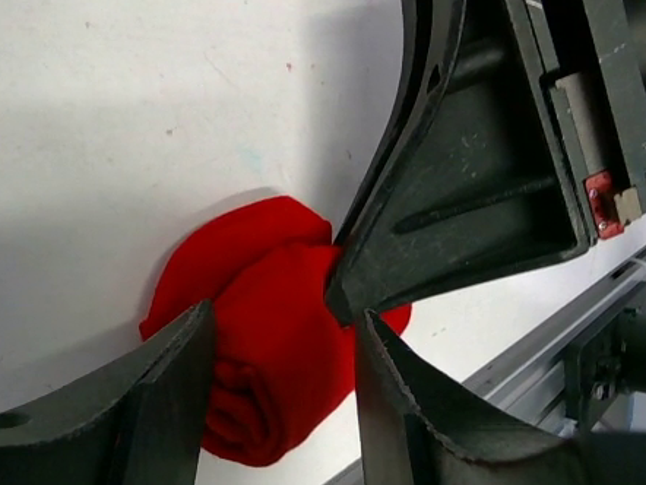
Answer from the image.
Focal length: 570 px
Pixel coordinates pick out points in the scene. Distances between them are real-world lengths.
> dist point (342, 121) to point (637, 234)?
43.8 cm.
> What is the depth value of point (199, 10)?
17.4 cm.
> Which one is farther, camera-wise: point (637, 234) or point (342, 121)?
Point (637, 234).
